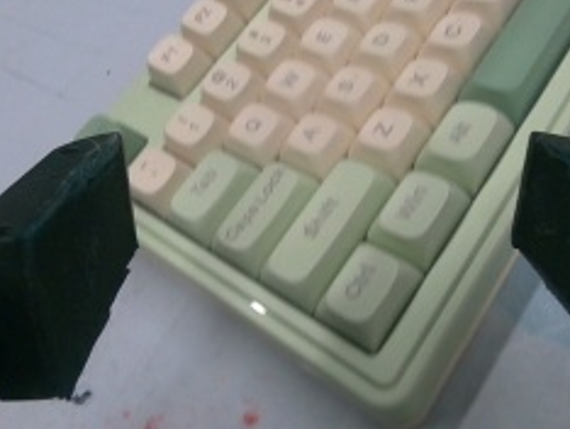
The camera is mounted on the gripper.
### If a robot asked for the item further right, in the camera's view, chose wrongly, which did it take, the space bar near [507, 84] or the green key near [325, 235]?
the green key

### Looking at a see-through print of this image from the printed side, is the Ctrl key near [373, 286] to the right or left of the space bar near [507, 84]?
left

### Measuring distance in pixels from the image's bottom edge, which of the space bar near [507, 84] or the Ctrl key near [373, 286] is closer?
the Ctrl key

